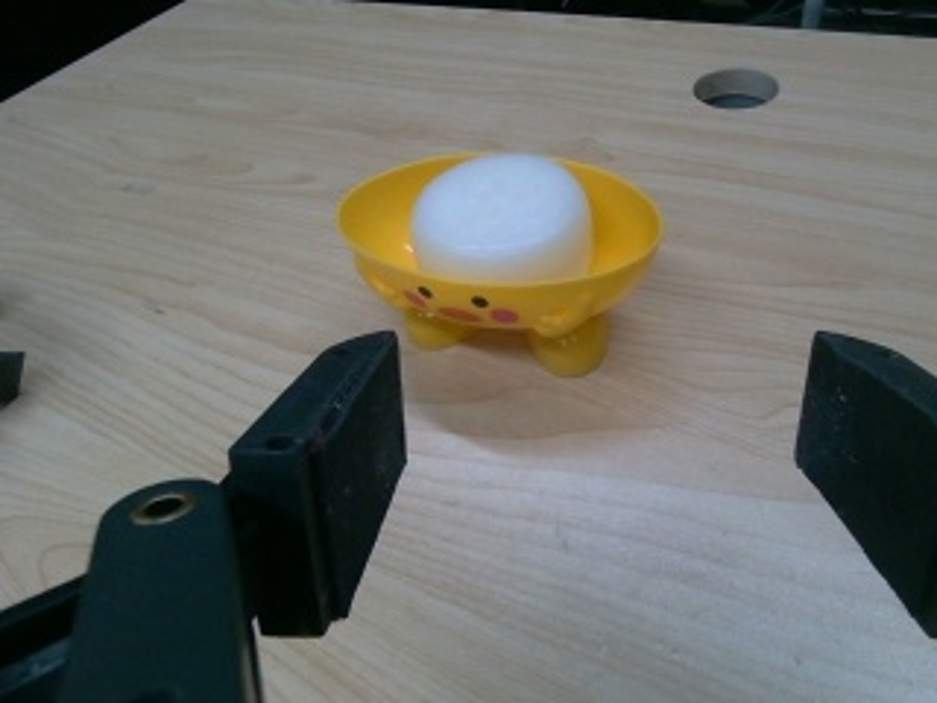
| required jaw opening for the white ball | 0.06 m |
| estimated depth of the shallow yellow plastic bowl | 0.21 m |
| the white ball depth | 0.22 m |
